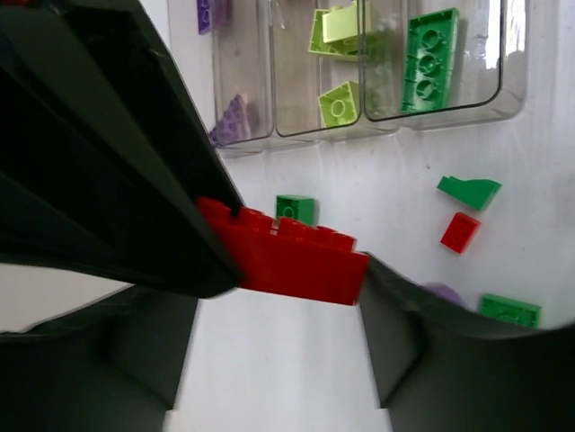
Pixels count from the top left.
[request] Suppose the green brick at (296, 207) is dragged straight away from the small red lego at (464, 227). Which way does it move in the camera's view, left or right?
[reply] Left
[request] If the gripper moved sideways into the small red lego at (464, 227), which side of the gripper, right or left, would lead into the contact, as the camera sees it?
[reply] Right
